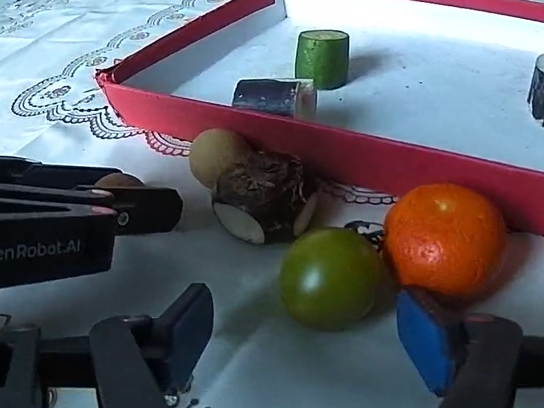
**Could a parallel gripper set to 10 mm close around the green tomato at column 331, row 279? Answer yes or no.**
No

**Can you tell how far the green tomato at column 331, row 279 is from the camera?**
15.3 cm

